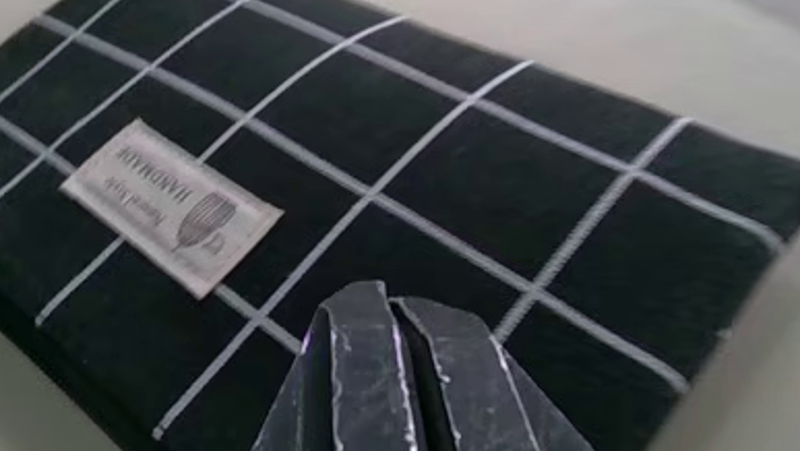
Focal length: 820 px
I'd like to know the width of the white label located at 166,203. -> about 2 cm
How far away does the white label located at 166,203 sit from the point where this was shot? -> about 18 cm
